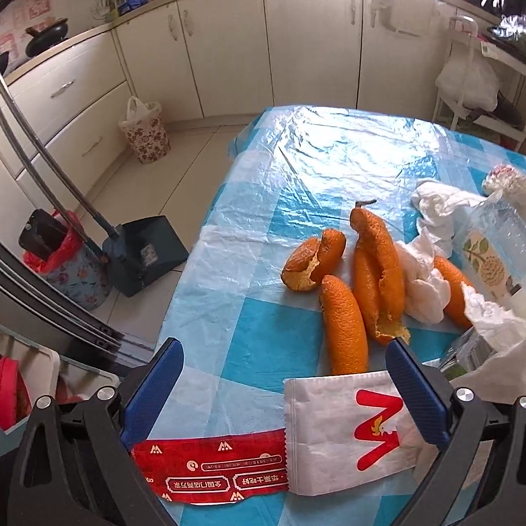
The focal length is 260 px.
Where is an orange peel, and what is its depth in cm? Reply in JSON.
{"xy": [342, 318], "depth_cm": 14.3}
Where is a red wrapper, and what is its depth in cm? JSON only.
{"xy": [227, 468], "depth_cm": 11.2}
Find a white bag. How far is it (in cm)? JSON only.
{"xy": [351, 432], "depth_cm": 11.2}
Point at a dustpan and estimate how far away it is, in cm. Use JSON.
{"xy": [147, 255], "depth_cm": 73.4}
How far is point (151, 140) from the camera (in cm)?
95.0
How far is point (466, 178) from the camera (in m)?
0.237
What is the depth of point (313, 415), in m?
0.112
